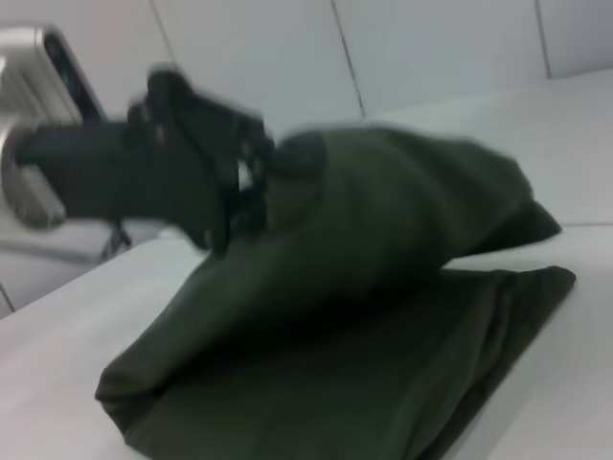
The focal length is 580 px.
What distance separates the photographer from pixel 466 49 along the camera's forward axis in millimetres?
1048

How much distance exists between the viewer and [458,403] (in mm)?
297

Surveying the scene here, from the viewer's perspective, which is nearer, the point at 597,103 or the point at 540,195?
the point at 540,195

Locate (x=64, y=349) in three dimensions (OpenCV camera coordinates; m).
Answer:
(-0.240, 0.115, 0.567)

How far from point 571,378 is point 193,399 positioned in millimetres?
228

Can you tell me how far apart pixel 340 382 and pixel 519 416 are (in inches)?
4.28

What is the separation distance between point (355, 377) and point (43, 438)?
0.235 m

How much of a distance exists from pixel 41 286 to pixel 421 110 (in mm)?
734

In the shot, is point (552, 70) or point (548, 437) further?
point (552, 70)

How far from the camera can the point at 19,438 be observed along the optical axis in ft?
1.403

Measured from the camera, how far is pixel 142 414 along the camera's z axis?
38.3 cm

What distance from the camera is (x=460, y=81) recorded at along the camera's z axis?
1084 mm

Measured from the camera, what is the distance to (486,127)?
83.3 centimetres

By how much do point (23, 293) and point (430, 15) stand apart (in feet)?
2.675

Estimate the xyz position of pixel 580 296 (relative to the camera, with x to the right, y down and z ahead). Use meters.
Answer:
(0.161, 0.039, 0.352)

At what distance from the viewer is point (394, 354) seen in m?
0.358

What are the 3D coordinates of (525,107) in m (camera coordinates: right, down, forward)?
(0.316, -0.183, 0.868)

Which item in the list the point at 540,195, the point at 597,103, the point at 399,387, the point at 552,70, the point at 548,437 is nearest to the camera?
the point at 548,437

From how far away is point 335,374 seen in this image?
0.358 m

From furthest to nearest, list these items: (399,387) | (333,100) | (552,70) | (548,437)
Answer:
1. (333,100)
2. (552,70)
3. (399,387)
4. (548,437)

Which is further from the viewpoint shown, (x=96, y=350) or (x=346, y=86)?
(x=346, y=86)

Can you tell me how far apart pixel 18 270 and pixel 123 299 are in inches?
9.24

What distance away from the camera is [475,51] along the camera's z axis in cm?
104.0
